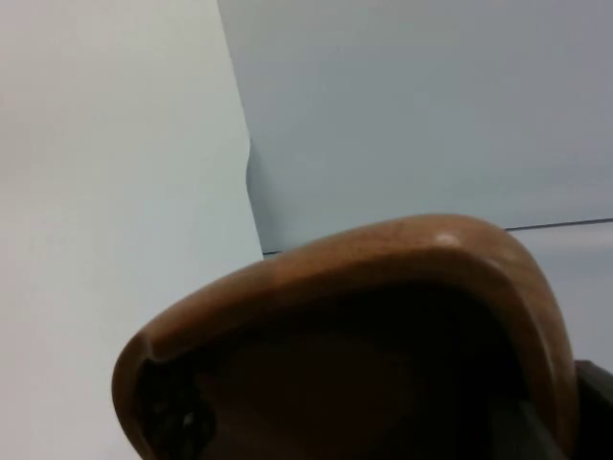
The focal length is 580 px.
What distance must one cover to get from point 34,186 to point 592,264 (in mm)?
450

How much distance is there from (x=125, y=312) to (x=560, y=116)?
0.387 metres

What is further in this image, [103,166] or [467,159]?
[467,159]

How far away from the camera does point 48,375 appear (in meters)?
0.410

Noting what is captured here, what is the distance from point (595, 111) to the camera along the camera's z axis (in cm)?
46.6

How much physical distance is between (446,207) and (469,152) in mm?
55

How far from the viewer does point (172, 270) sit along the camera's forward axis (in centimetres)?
52.7

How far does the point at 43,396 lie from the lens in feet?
1.331

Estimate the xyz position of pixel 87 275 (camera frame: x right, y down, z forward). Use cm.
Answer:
(-16.6, 2.2, 44.7)

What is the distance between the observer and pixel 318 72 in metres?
0.582

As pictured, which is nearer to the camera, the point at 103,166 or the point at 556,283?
the point at 103,166

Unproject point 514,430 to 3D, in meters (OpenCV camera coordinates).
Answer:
(0.032, 0.028, 0.089)

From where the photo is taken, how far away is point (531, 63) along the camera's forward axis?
1.569ft

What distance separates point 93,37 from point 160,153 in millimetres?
108

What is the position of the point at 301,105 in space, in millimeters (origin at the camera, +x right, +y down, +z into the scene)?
(-4, -145, 602)

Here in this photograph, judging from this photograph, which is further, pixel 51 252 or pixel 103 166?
pixel 103 166

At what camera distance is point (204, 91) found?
23.41 inches

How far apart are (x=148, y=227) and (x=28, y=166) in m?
0.117

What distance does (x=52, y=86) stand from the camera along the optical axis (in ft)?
1.444

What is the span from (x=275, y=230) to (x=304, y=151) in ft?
0.322

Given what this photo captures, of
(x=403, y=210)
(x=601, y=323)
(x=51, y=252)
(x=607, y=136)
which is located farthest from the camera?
(x=403, y=210)

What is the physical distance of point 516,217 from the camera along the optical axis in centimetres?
51.8

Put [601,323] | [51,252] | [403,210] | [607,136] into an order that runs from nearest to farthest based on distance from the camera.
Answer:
[51,252]
[607,136]
[601,323]
[403,210]
